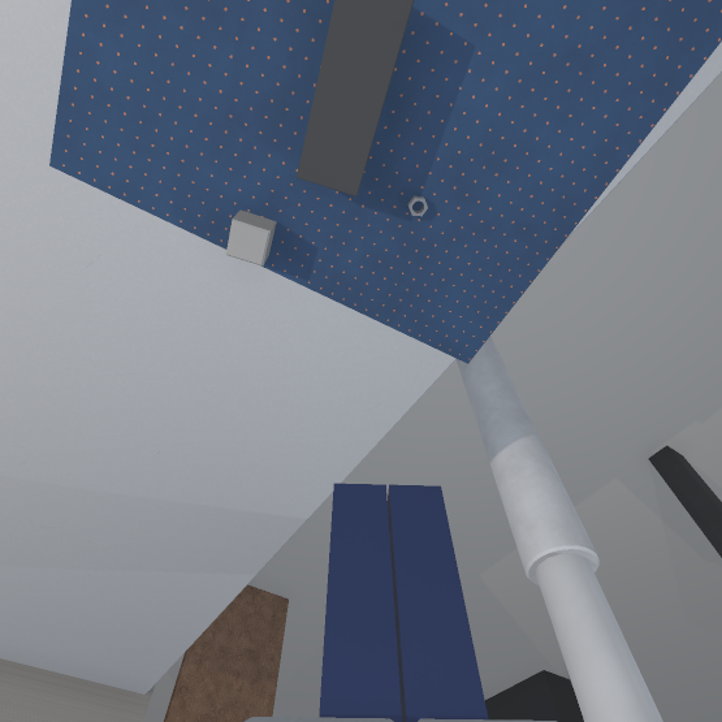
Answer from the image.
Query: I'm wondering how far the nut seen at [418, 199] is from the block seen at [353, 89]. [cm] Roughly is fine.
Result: That's roughly 9 centimetres.
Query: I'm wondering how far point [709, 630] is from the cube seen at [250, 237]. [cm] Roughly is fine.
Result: That's roughly 279 centimetres.
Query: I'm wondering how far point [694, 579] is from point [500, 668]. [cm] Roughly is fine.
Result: That's roughly 104 centimetres.
